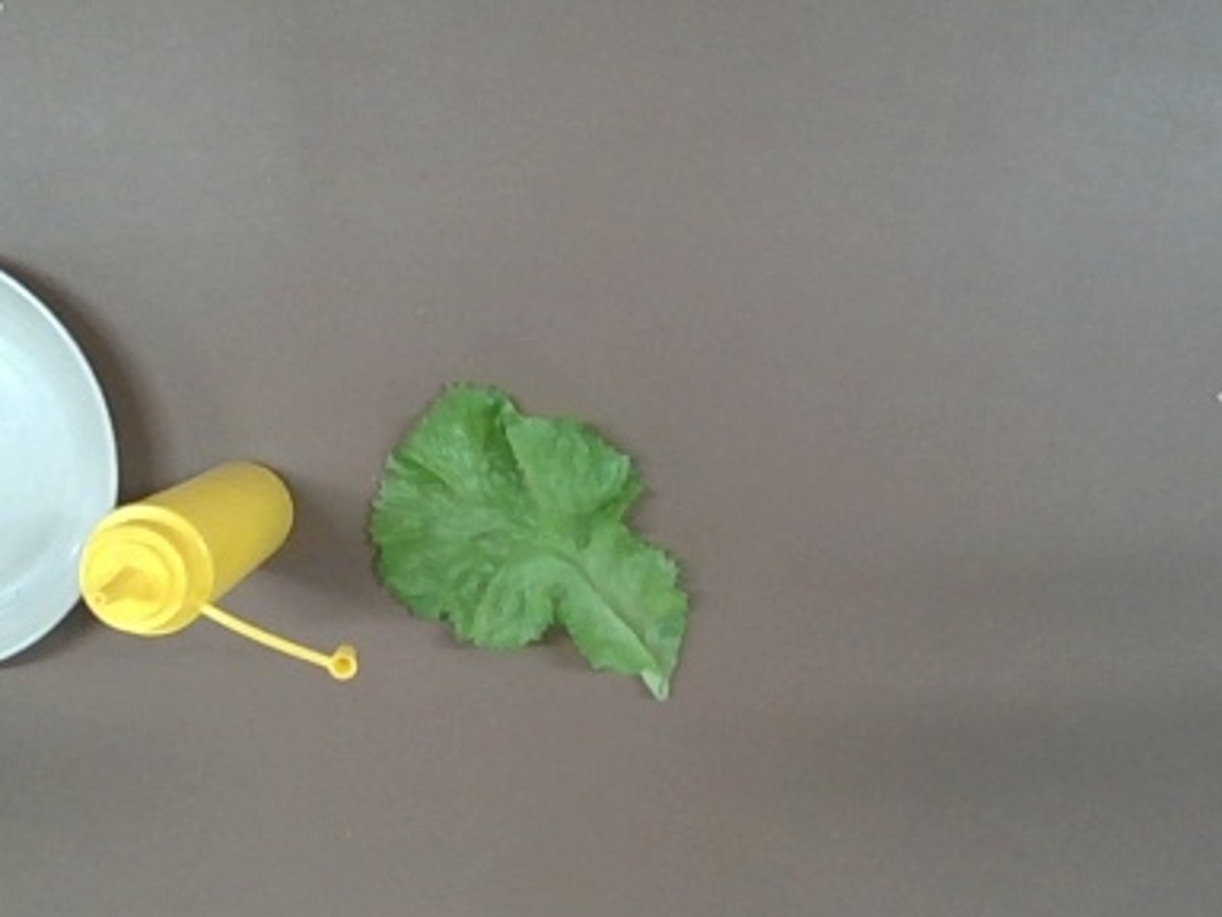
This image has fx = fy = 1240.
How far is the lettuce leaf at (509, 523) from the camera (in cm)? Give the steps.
Actual size ≈ 14.0 cm
Endpoints: (382, 487), (676, 571)
Apparent size = √((676 − 382)² + (571 − 487)²) = 306 px
Distance = focal length × actual size ÷ apparent size = 1240 × 14.0 ÷ 306 = 56.7 cm
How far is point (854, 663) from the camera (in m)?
0.583
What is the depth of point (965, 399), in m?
0.557
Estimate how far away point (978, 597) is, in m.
0.575
